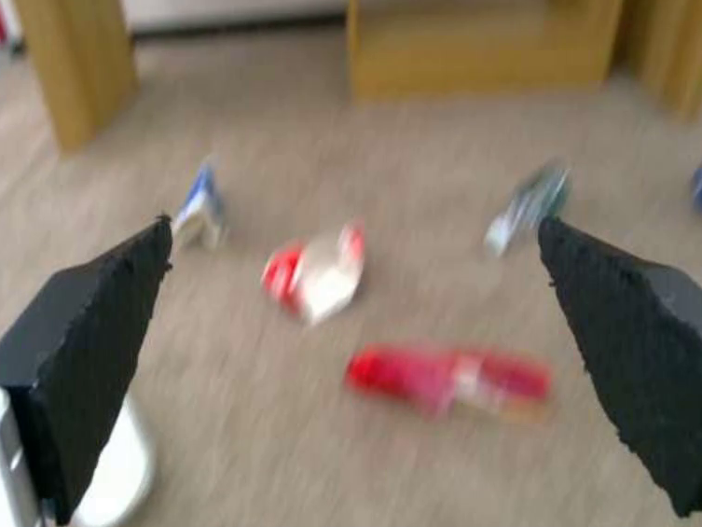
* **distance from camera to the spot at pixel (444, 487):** 12.1 inches
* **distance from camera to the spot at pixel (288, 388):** 13.8 inches
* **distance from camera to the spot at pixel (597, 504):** 11.4 inches
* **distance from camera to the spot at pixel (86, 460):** 3.2 inches
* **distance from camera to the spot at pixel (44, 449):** 2.8 inches
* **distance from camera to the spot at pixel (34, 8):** 18.6 inches
